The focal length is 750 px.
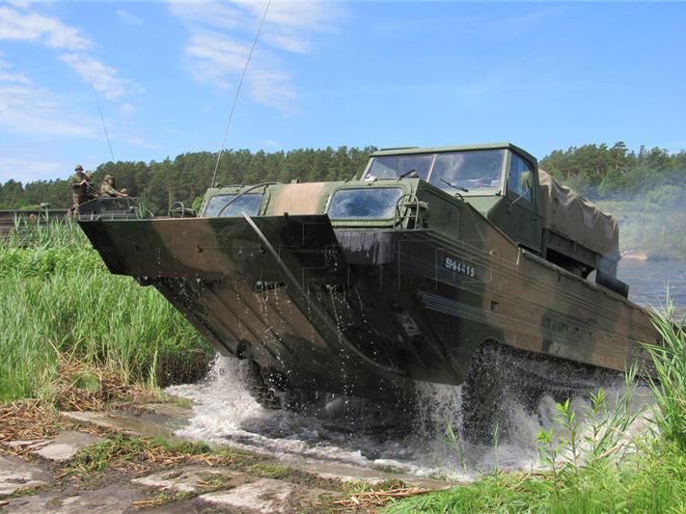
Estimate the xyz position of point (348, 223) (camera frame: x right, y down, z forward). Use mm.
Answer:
(36, -207, 4621)

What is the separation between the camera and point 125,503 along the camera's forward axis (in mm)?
3793

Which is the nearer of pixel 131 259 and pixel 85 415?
pixel 131 259

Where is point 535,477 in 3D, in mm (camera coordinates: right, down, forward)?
(944, 1086, 3708)

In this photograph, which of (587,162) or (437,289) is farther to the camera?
(587,162)

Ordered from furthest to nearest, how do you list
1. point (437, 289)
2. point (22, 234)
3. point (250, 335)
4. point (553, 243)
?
point (22, 234), point (553, 243), point (250, 335), point (437, 289)

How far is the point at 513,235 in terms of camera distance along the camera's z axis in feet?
19.3

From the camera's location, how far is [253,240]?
13.9 feet

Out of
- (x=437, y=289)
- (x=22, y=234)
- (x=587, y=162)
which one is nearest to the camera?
(x=437, y=289)

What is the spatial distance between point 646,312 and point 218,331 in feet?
13.7

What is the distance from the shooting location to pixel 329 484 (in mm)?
4176

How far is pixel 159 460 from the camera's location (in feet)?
15.1

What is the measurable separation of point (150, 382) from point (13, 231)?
6.19m

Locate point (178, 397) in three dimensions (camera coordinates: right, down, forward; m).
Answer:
(-1.48, 1.27, 6.80)

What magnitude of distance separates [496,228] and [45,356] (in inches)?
157

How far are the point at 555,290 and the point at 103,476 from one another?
134 inches

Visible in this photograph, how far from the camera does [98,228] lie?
490 centimetres

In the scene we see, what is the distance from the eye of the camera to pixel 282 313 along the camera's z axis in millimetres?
4841

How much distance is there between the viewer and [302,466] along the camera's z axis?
4673 mm

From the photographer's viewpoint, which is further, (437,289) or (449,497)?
(437,289)

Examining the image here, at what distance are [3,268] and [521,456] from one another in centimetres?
720

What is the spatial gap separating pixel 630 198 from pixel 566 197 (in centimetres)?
889

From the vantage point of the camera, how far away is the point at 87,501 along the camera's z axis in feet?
12.6
